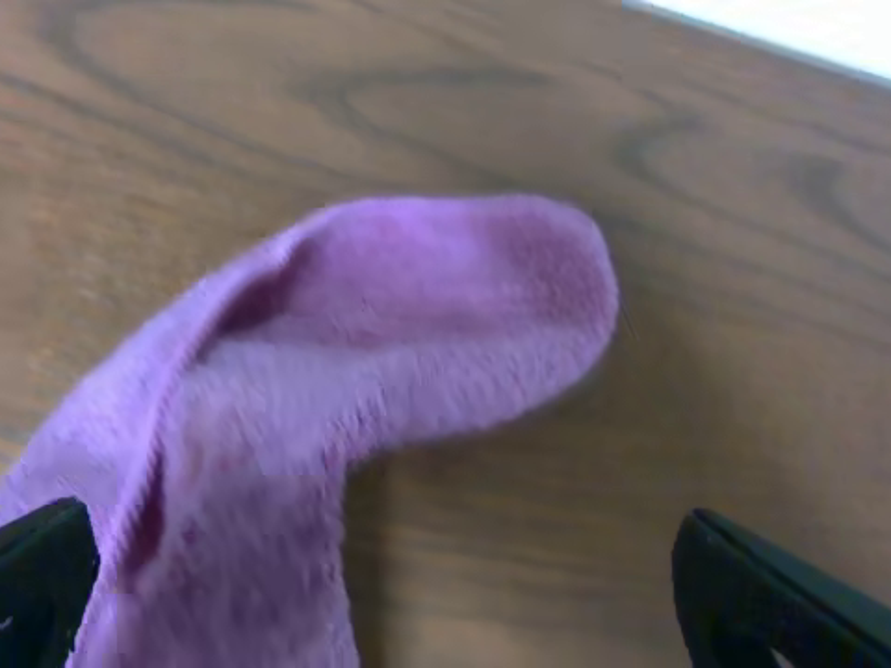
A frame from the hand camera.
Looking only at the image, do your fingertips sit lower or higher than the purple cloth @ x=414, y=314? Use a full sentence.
The fingertips are lower in the image.
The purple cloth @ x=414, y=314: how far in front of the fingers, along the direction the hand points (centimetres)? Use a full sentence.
Looking down the gripper's axis, the fingertips are behind the purple cloth by 13.0cm.
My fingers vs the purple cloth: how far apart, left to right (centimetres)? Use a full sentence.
Centering the tool tip on the purple cloth calls for a sideways translation of 1.2cm right.
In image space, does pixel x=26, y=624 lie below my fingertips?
Yes.
